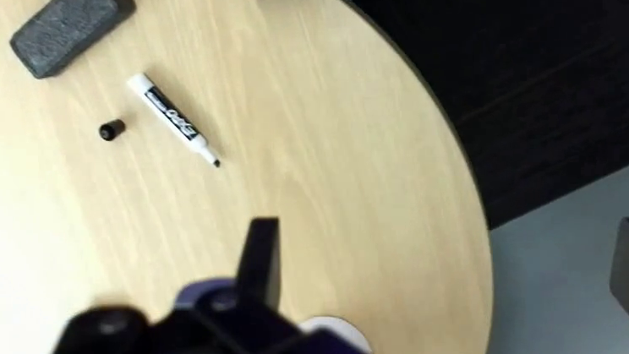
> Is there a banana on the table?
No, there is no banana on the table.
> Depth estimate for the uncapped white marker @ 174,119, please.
I'd estimate 615 millimetres.
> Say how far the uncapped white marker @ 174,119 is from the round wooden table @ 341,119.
Approximately 165 millimetres.
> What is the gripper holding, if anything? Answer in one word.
Nothing
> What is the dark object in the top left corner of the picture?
A dark grey eraser
